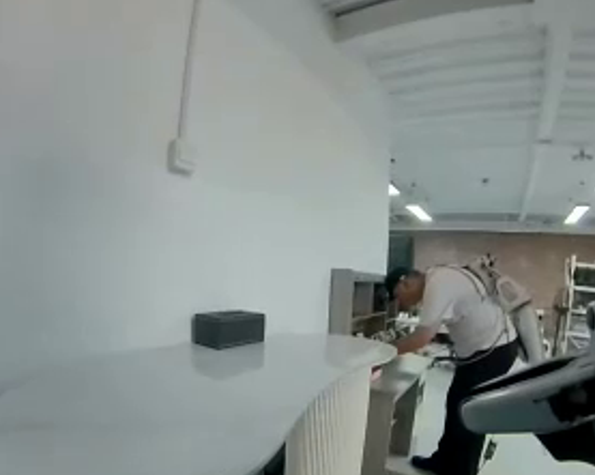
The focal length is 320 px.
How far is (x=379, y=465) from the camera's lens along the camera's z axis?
1619mm

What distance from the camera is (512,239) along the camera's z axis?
4877 mm

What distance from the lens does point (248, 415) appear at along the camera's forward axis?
0.543m

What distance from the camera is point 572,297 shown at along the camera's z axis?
14.058 ft

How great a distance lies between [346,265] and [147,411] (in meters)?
1.789

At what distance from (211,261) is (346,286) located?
1.020m

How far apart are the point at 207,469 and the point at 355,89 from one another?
100.19 inches

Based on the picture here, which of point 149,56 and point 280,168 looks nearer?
point 149,56

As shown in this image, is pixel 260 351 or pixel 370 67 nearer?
pixel 260 351

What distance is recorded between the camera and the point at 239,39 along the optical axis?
1.416 meters

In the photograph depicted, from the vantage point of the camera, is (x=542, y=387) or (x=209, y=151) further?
(x=209, y=151)

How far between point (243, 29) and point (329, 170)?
921 millimetres

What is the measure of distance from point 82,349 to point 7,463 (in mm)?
548

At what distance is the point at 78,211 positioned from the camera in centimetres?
84.8

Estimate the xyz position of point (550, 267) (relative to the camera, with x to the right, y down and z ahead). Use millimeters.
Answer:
(4154, 275, 4589)

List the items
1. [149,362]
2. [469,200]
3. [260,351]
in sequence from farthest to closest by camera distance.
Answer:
[469,200] > [260,351] > [149,362]

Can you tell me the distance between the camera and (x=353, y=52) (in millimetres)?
2414

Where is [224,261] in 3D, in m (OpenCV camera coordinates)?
(-0.293, 0.089, 1.294)

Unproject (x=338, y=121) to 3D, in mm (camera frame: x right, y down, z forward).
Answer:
(261, -763, 2153)

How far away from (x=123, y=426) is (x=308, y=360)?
635mm

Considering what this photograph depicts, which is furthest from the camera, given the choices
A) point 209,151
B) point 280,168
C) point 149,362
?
point 280,168

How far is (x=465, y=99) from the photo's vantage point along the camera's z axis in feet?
9.329

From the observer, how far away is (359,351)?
1157 mm
